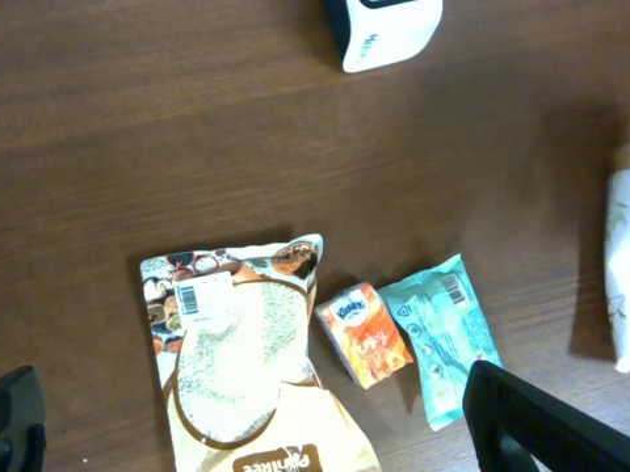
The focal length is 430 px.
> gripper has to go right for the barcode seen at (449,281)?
yes
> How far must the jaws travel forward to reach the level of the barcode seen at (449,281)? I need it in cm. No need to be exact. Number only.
24
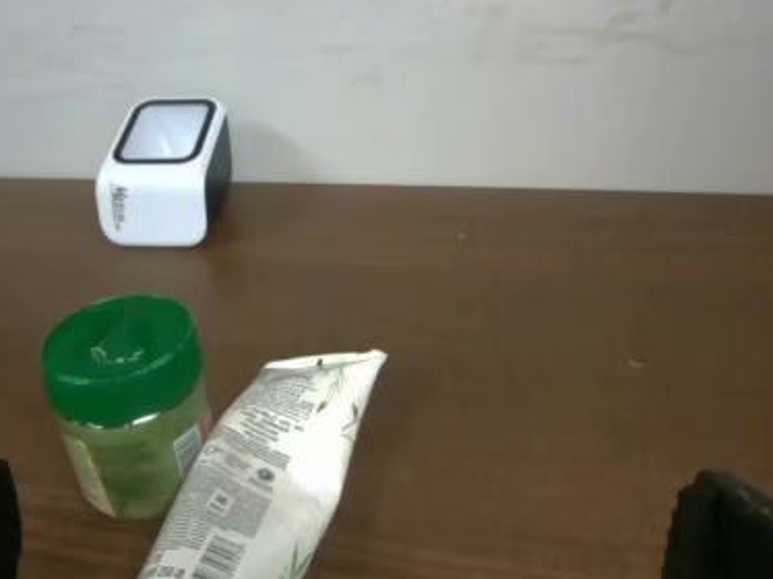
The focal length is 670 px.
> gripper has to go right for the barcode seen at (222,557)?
no
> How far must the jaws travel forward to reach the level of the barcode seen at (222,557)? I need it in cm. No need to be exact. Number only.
10
